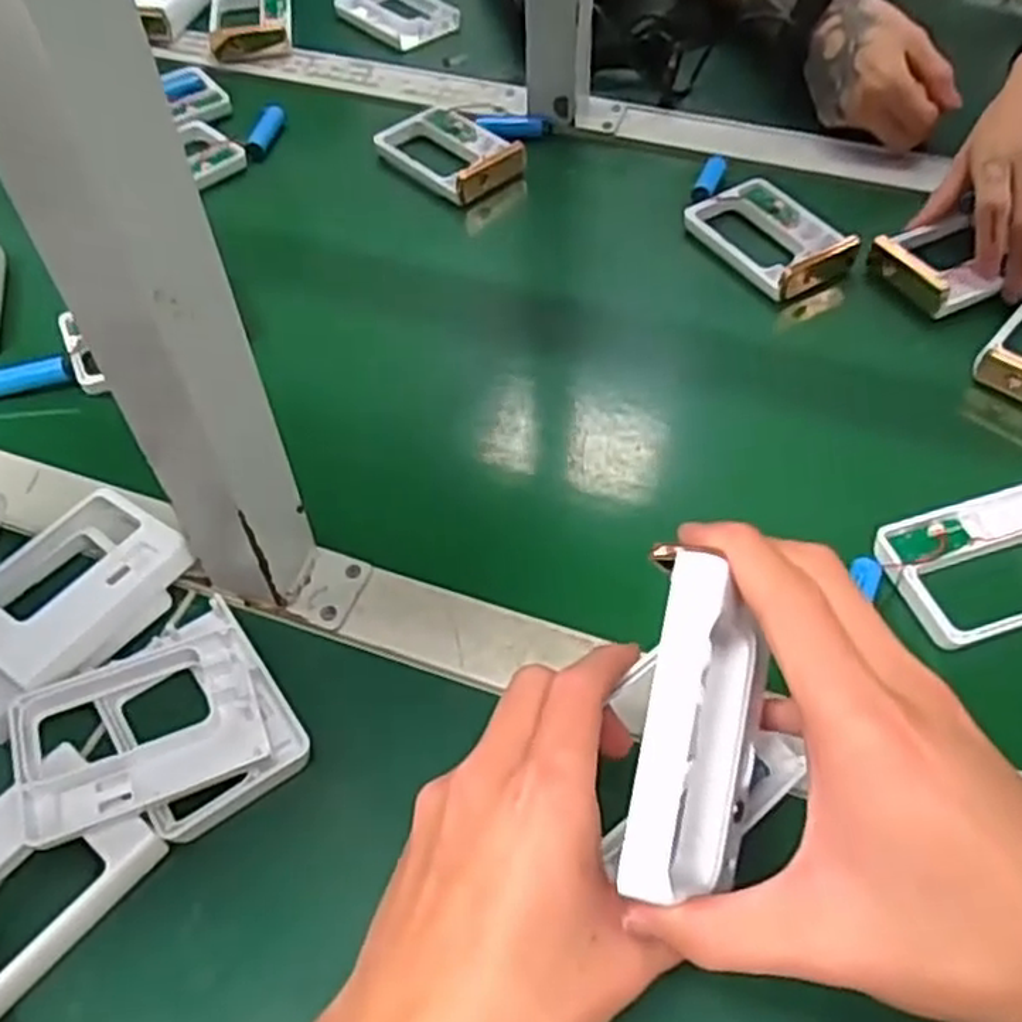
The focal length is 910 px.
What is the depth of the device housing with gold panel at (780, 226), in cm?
58.7
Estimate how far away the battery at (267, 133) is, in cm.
68.1
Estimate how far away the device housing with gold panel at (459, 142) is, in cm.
65.3
